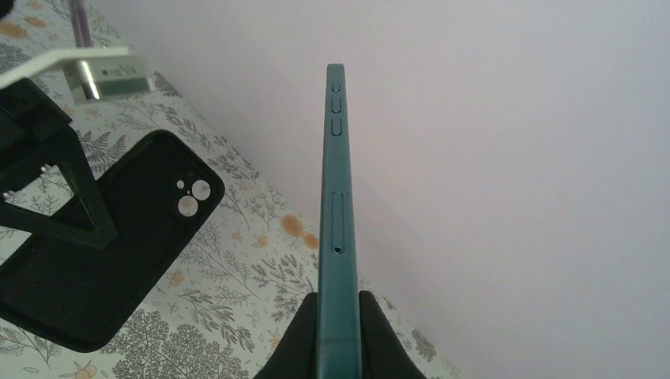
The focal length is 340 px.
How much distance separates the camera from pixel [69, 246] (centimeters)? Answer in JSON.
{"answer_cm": 22.1}

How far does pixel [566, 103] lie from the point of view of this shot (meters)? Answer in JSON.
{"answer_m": 0.351}

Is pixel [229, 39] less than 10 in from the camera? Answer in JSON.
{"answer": false}

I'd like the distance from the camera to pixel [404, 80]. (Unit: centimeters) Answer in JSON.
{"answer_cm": 41.0}

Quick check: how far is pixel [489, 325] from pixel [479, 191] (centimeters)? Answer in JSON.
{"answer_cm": 23.2}

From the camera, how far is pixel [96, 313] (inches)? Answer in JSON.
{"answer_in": 8.8}

